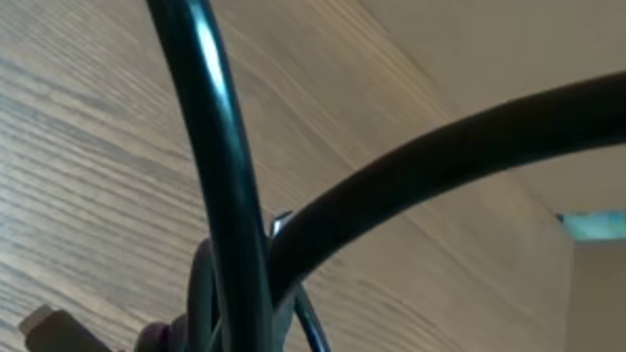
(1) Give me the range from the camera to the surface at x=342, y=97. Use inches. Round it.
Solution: 26 in
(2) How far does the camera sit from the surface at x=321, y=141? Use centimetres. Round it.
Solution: 62 cm
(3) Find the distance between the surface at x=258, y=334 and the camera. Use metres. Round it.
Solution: 0.08 m
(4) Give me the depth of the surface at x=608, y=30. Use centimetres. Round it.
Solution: 67 cm
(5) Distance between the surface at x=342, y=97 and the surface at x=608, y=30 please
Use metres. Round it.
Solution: 0.25 m
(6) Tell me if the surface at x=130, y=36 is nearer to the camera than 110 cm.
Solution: yes
